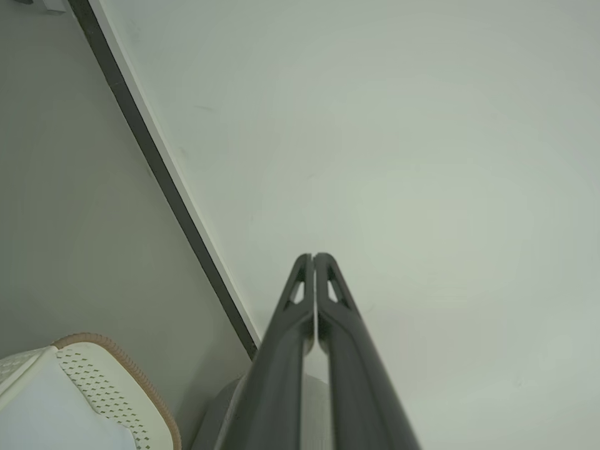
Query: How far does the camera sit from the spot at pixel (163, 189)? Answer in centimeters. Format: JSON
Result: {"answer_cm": 77.5}
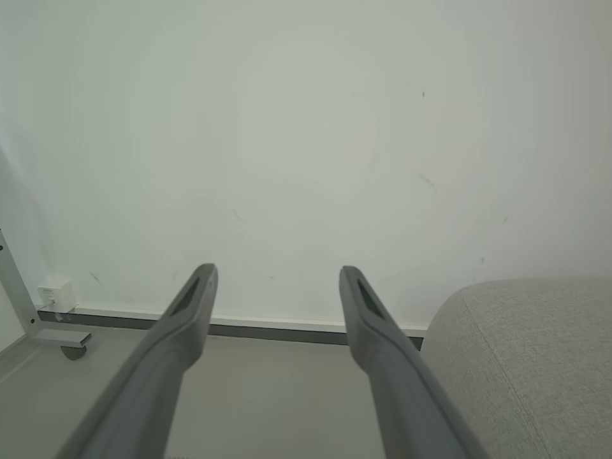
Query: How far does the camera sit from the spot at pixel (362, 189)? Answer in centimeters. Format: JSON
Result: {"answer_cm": 67.9}
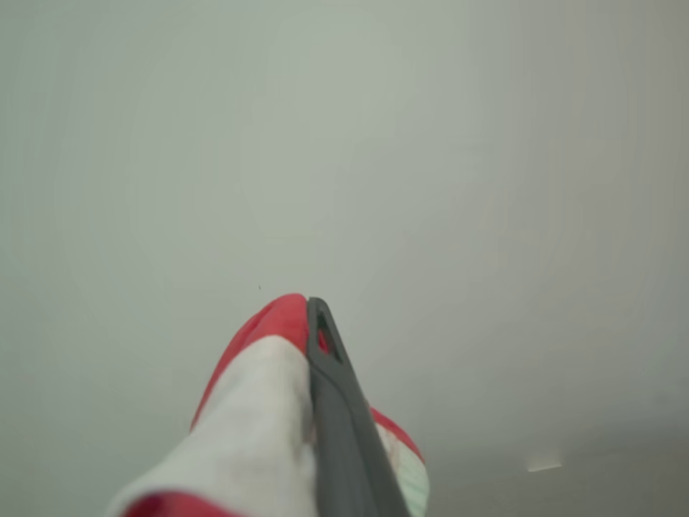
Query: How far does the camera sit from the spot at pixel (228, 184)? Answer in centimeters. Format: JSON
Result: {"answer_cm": 58.7}
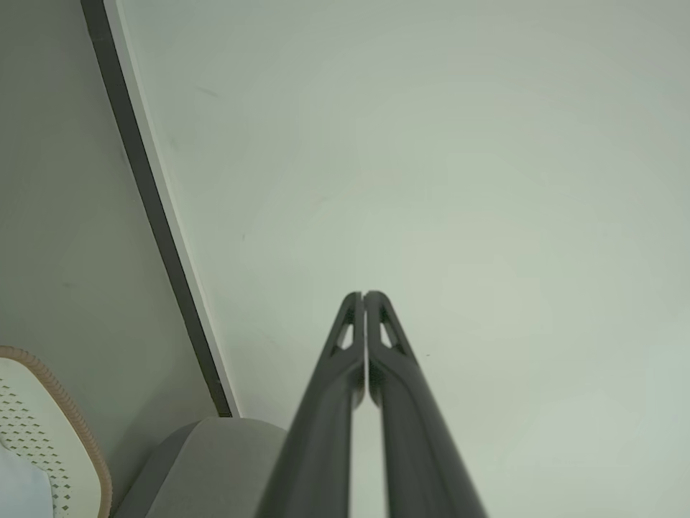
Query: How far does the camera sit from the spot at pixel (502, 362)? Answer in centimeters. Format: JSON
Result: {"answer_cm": 84.3}
